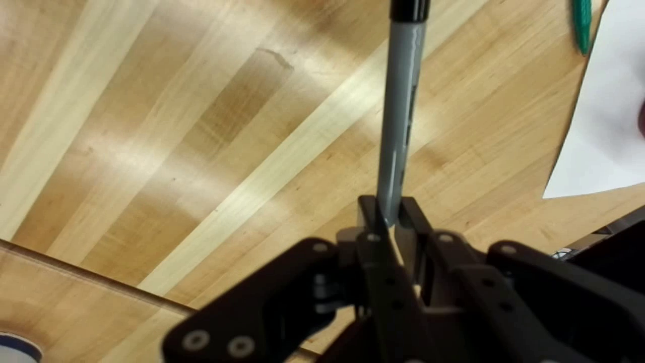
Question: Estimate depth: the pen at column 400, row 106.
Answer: The range from the camera to the pen at column 400, row 106 is 12.9 centimetres.

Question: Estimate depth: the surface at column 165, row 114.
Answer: The range from the camera to the surface at column 165, row 114 is 23.4 centimetres.

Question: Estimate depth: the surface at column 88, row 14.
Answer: The range from the camera to the surface at column 88, row 14 is 19.6 centimetres.

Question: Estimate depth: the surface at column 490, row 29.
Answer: The range from the camera to the surface at column 490, row 29 is 21.2 centimetres.

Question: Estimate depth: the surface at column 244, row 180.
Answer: The range from the camera to the surface at column 244, row 180 is 27.1 centimetres.

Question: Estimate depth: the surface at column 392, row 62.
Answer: The range from the camera to the surface at column 392, row 62 is 12.2 centimetres.

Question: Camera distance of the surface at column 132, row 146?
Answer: The distance between the lens and the surface at column 132, row 146 is 24.7 centimetres.

